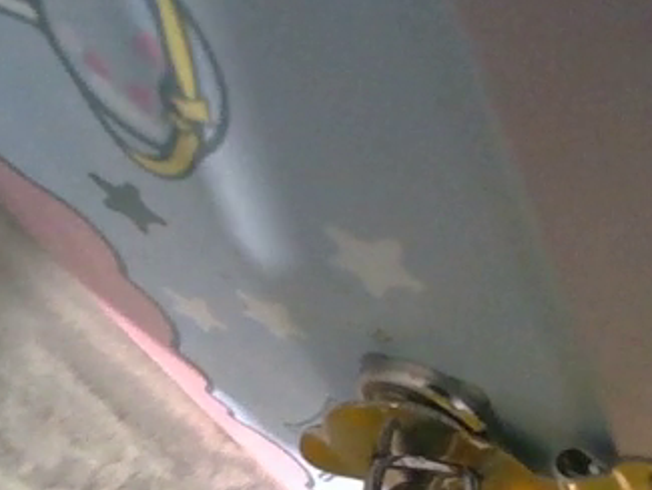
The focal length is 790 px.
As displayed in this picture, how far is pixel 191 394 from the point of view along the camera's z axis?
9.9cm

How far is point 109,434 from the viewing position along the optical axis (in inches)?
3.59

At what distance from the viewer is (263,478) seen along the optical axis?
11.2 cm

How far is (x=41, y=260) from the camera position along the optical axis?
83mm

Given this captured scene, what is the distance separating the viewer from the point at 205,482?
0.340 ft

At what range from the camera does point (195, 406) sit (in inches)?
3.98

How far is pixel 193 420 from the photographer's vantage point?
0.331ft
